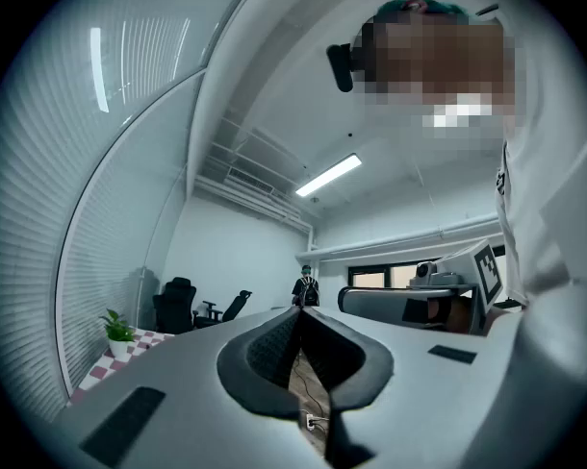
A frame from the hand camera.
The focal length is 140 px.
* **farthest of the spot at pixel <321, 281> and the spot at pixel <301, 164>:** the spot at pixel <321, 281>
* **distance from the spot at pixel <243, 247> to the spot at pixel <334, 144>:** 9 ft
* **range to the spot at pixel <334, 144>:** 7 ft
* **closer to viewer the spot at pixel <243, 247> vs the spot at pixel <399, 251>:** the spot at pixel <399, 251>
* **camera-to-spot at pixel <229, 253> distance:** 9 ft
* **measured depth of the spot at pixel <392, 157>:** 7 ft
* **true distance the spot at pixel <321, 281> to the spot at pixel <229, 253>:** 8 ft
